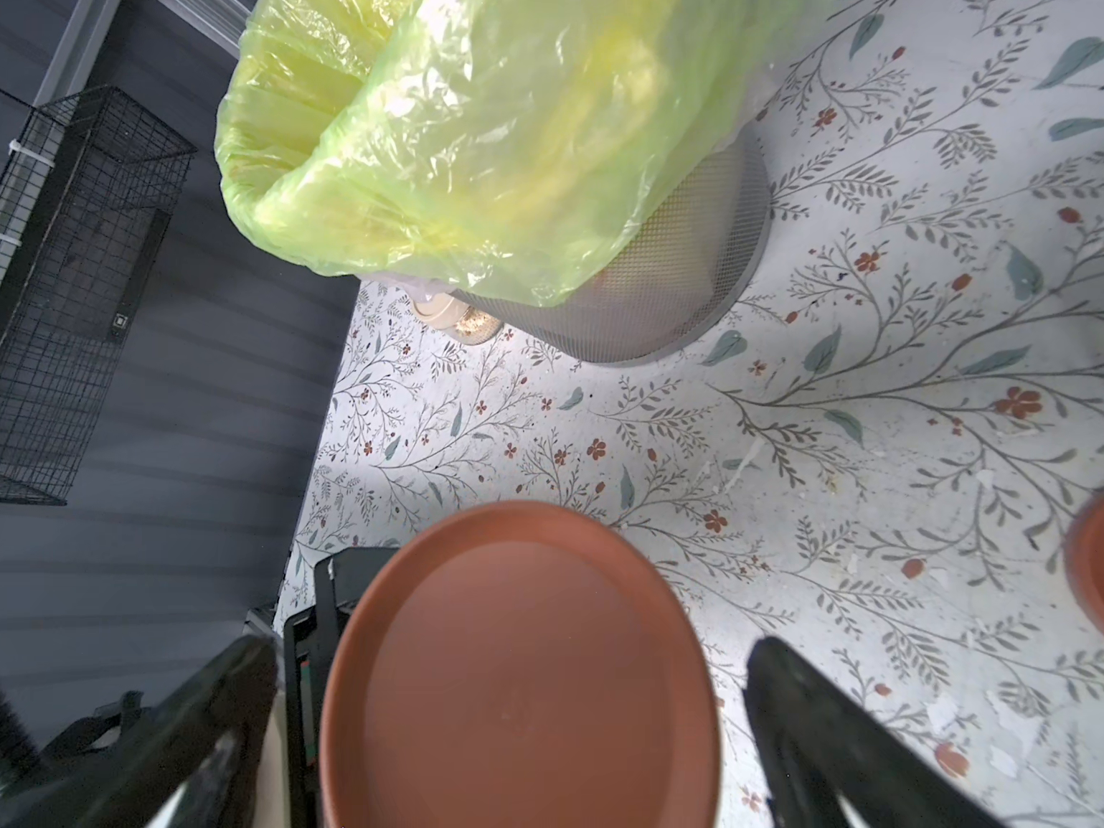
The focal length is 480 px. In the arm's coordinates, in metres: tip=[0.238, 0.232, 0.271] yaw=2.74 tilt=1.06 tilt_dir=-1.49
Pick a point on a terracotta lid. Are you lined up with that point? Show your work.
Terracotta lid: at (518, 694)
Spot straight below the gripper: (539, 663)
Offset right in the picture ≈ -0.004 m
Offset up in the picture ≈ -0.006 m
Picture right, in the arm's axes = (cos(yaw), sin(yaw)) = (cos(2.74), sin(2.74)) = (-0.920, 0.391)
Picture up, in the arm's axes = (-sin(yaw), cos(yaw)) = (-0.391, -0.920)
Move = offset right × picture right + offset up × picture up = -0.004 × (-0.920, 0.391) + (-0.006) × (-0.391, -0.920) = (0.006, 0.004) m
New position = tip + move = (0.238, 0.232) + (0.006, 0.004) = (0.244, 0.236) m
Distance to move = √(0.006² + 0.004²) = 0.007 m
Lined up (within 0.02 m)? 0.007 < 0.02, so yes
